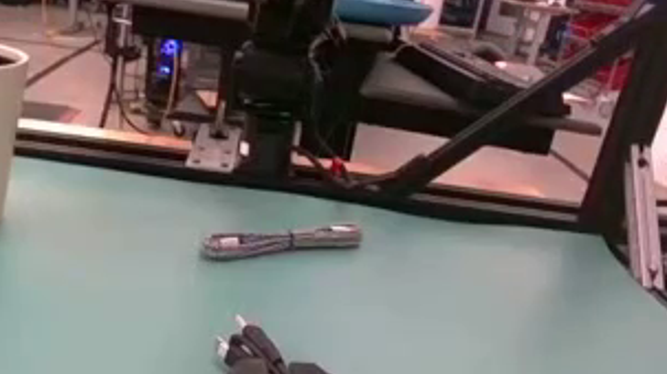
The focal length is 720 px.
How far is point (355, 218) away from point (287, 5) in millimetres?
207

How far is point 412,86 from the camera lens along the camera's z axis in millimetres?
1237

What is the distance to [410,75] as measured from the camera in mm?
1329

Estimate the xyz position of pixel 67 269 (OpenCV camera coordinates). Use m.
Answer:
(-0.198, 0.060, 0.505)

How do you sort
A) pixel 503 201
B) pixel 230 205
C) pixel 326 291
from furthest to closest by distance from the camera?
pixel 503 201
pixel 230 205
pixel 326 291

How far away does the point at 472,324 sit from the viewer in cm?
54.8

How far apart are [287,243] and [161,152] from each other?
234 mm

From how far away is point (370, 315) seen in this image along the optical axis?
1.743 feet

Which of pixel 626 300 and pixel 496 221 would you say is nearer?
pixel 626 300

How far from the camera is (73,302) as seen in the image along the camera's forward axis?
1.525ft

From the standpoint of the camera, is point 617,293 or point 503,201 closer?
point 617,293

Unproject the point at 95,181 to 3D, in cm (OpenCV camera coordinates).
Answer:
(-22.8, -0.6, 66.3)

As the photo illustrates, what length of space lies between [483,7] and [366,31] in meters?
4.099

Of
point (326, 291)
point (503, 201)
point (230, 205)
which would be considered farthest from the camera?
point (503, 201)

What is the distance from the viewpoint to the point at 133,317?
0.463 m

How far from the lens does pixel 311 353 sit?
1.534ft

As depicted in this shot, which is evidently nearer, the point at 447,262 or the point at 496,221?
the point at 447,262

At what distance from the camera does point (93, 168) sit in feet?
2.286

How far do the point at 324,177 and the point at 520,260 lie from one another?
0.755ft

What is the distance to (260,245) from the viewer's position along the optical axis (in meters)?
0.595

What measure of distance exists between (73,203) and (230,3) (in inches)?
23.75

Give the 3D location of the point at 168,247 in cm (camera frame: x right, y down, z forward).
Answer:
(-13.4, 4.8, 56.3)

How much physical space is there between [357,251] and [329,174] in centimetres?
19.2
